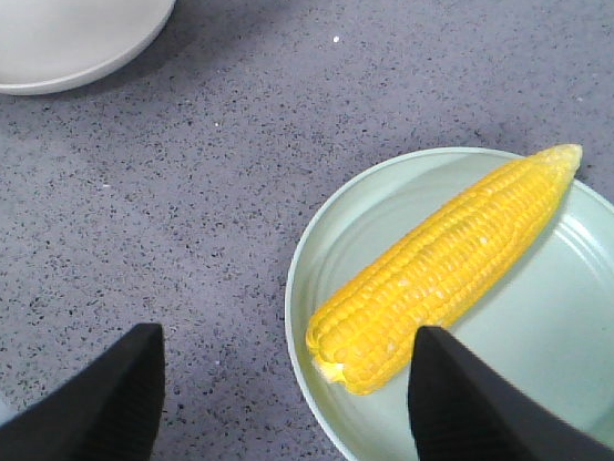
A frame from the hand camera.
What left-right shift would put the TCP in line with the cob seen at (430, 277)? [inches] Roughly 2.6 inches to the right for the cob seen at (430, 277).
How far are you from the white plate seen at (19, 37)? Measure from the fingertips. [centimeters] About 38.4 centimeters.
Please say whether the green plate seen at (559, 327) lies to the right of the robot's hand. yes
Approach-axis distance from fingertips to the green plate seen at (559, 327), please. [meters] 0.149 meters or so.
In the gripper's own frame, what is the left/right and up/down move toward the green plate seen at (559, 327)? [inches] The sideways and vertical offset from the gripper's axis to the green plate seen at (559, 327) is 5.6 inches to the right and 3.3 inches down.
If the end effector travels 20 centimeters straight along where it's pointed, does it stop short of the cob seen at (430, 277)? no
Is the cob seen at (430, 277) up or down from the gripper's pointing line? For pointing at the cob seen at (430, 277), the required vertical shift in gripper coordinates is down.
